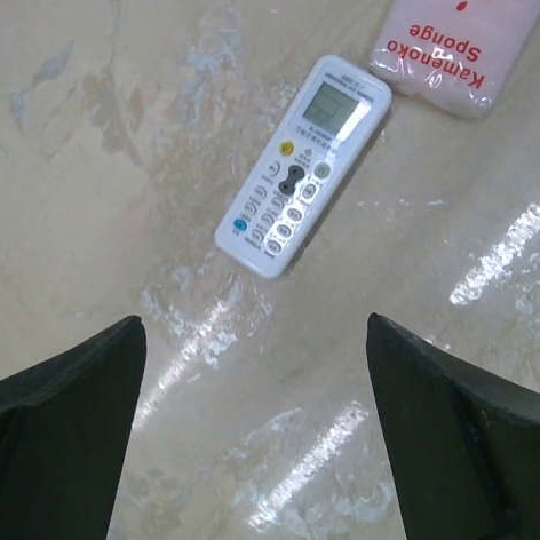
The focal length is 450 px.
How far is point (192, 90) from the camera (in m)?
0.296
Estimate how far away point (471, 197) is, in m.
0.263
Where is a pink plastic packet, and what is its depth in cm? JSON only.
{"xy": [449, 47], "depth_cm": 23.4}
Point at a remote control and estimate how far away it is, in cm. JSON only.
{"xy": [342, 102], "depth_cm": 25.3}
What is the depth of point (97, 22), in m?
0.307
